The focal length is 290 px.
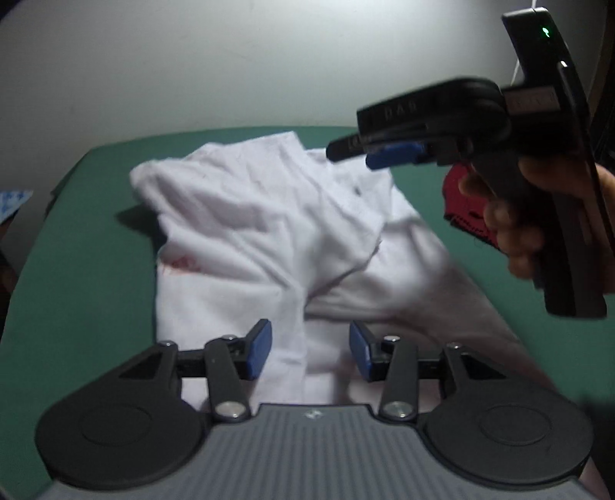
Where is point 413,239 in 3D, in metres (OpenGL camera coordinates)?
(0.090, 0.015, -0.256)

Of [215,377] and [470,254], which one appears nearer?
[215,377]

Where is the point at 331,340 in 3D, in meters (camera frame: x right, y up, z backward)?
(0.009, -0.053, -0.175)

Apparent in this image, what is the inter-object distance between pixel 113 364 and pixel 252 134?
401 mm

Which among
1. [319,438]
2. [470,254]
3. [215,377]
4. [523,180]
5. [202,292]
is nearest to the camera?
[319,438]

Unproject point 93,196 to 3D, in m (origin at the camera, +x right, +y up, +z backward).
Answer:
(-0.264, 0.070, -0.259)

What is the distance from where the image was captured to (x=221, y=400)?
63mm

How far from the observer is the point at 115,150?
0.351 meters

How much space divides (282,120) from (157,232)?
349 millimetres

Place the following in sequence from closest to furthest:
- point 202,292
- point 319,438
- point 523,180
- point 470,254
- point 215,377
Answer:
point 319,438, point 215,377, point 523,180, point 202,292, point 470,254

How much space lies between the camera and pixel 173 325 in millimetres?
162

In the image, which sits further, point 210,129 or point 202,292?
point 210,129

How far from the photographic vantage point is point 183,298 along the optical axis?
17.8cm

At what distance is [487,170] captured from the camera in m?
0.146

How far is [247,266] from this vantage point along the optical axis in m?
0.202

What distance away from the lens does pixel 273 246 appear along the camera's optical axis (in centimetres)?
21.6

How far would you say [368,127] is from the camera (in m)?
0.155

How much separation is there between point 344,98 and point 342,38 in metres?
0.124

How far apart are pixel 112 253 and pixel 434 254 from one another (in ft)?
0.942

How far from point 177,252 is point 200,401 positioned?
4.47 inches

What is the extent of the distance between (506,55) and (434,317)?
797 mm

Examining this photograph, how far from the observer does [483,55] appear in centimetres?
49.4

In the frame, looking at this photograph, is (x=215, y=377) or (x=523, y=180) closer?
(x=215, y=377)
